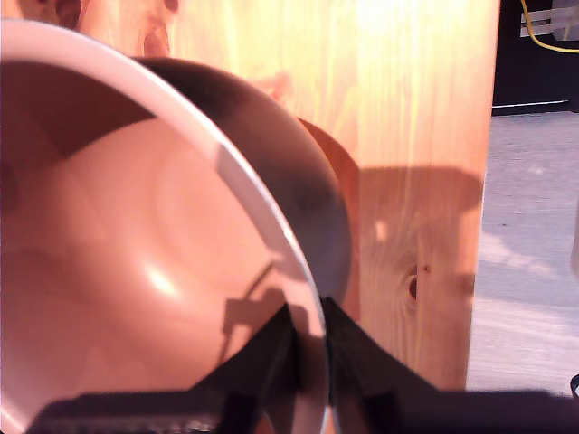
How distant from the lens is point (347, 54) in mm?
287

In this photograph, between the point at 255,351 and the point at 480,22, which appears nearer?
the point at 255,351

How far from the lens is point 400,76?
0.926 ft

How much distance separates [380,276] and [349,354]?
0.803ft

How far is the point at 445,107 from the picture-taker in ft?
0.920

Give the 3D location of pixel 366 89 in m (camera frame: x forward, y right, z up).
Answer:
(0.290, 0.052, 0.089)

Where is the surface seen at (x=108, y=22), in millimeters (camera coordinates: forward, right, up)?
(326, -146, 153)

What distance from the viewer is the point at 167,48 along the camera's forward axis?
0.320 metres

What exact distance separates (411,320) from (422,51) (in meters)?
0.205

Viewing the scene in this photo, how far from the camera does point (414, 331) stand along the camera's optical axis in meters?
0.337

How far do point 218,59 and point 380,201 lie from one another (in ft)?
0.535

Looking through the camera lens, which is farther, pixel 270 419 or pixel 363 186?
pixel 363 186

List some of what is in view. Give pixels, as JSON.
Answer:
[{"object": "yellow cable", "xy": [551, 48]}, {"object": "grey floor", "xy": [533, 226]}]

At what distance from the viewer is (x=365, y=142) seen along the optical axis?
0.989 feet

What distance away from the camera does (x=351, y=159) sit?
308 mm

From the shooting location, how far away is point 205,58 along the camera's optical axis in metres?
0.312

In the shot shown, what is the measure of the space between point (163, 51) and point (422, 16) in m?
0.193
